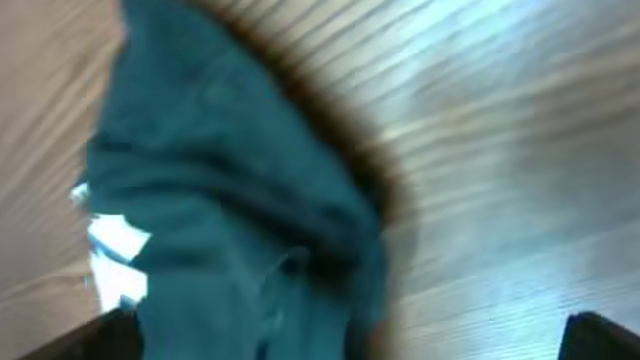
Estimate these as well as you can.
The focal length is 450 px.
(1) From the camera, how far is the clothes at pixel x=229, y=240?
a. 473 millimeters
b. 330 millimeters
c. 678 millimeters
d. 230 millimeters
Solution: d
(2) From the camera, how far is point x=524, y=300?
a. 138 millimeters
b. 85 millimeters
c. 223 millimeters
Solution: c
(3) From the camera, how far is point x=531, y=214?
a. 208 millimeters
b. 102 millimeters
c. 146 millimeters
d. 298 millimeters
Solution: a
(4) From the camera, how far is point x=453, y=341?
a. 413 millimeters
b. 150 millimeters
c. 90 millimeters
d. 249 millimeters
Solution: d
(5) From the camera, how far is point x=97, y=9?
a. 278 millimeters
b. 65 millimeters
c. 134 millimeters
d. 576 millimeters
Solution: a
(6) From the camera, how far is point x=341, y=152?
a. 985 millimeters
b. 486 millimeters
c. 1996 millimeters
d. 240 millimeters
Solution: d
(7) Report the depth value at point x=443, y=150.
a. 149 millimeters
b. 313 millimeters
c. 216 millimeters
d. 103 millimeters
Solution: c
